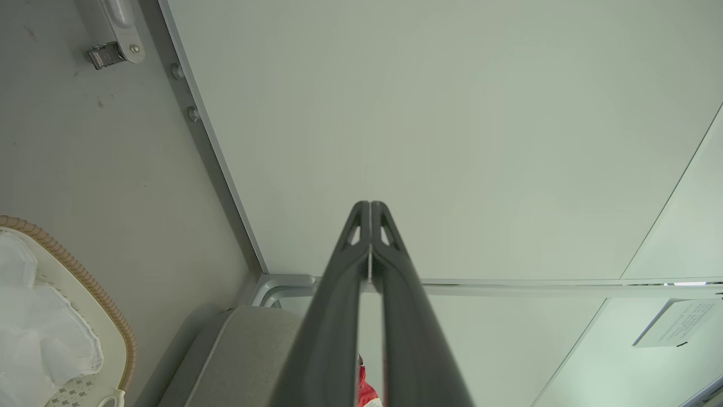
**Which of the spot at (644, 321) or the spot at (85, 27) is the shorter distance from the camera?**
Out of the spot at (644, 321) and the spot at (85, 27), closest to the camera is the spot at (85, 27).

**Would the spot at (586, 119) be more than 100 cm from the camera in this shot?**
No

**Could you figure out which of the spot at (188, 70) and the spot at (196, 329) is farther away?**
Between the spot at (188, 70) and the spot at (196, 329), the greater distance from the camera belongs to the spot at (196, 329).

